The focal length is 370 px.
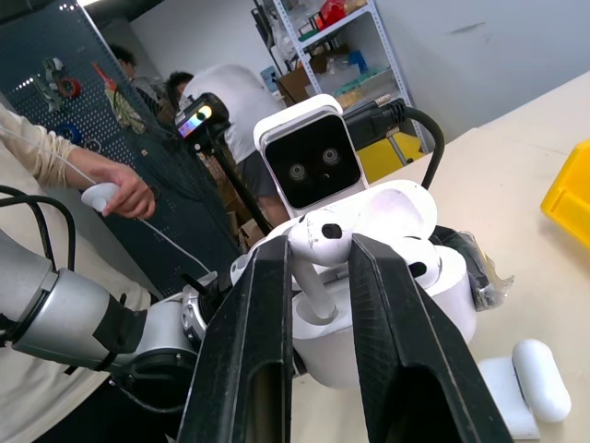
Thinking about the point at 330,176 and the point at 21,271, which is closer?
the point at 330,176

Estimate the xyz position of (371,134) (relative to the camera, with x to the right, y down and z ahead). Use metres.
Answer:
(0.041, -0.043, 0.183)

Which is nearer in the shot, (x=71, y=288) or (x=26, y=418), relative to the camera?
(x=71, y=288)

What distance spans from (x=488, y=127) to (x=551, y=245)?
0.38m

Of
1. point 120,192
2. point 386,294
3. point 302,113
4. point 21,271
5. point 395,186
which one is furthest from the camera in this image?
point 120,192

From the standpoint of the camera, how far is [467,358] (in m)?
0.06

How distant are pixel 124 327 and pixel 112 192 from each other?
1.712 feet

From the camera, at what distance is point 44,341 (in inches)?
9.56

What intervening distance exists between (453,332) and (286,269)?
3.3cm

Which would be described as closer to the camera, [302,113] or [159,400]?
[302,113]

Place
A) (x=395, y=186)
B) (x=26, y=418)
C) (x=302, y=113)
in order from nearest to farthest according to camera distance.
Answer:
(x=395, y=186)
(x=302, y=113)
(x=26, y=418)

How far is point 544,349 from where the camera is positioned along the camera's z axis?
0.747ft

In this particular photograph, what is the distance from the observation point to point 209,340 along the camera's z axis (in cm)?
6.2

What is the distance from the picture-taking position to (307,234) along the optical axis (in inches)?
3.75

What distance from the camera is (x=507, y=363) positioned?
0.24 metres

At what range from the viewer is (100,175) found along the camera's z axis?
29.35 inches

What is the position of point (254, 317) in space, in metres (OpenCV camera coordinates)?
(-0.006, 0.017, 0.064)

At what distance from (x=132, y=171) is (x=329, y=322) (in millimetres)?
759

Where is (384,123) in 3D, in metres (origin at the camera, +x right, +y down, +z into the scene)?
(0.048, -0.049, 0.183)

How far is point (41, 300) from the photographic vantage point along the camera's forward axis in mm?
241

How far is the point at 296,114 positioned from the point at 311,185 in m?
0.04

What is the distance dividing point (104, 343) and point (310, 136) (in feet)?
0.71

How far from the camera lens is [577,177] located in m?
0.31
